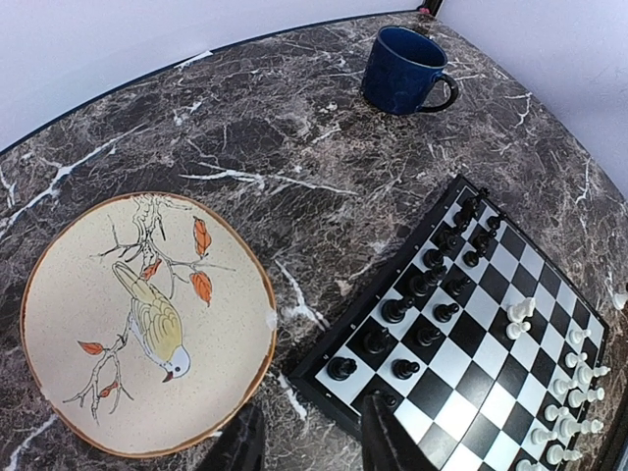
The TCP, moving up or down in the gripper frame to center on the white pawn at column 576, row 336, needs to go 11.8 cm down.
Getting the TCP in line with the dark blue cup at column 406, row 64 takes 10.5 cm right and 12.7 cm up.
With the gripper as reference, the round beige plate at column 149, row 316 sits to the left.
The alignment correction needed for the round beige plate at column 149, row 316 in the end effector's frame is 12.0 cm left and 6.1 cm down.
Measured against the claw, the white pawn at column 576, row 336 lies right.
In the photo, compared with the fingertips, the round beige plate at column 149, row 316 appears higher.
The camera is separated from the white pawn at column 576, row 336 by 26.7 cm.
